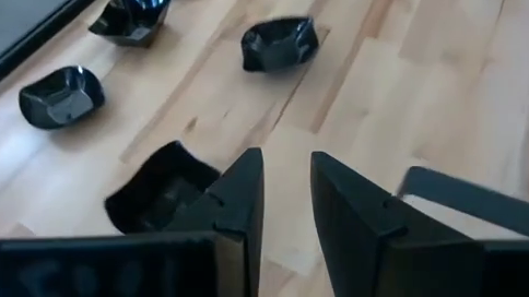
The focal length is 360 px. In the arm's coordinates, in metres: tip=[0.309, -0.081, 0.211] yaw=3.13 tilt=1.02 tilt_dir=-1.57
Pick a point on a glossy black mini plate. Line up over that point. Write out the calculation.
Glossy black mini plate: pixel (59, 99)
Where the gripper would land: below the image
Offset right in the image ≈ -0.241 m
Offset up in the image ≈ 0.199 m
Image right, in the arm's axes = (cos(yaw), sin(yaw)) = (cos(3.13), sin(3.13)) = (-1.000, 0.012)
Image up, in the arm's axes = (-sin(yaw), cos(yaw)) = (-0.012, -1.000)
Move = offset right × image right + offset up × image up = -0.241 × (-1.000, 0.012) + 0.199 × (-0.012, -1.000) = (0.239, -0.202) m
New position = tip + move = (0.309, -0.081) + (0.239, -0.202) = (0.548, -0.283) m
Distance to move = √(0.239² + (-0.202)²) = 0.313 m
Lined up before moving (within 0.02 m)? 0.313 ≥ 0.02, so no
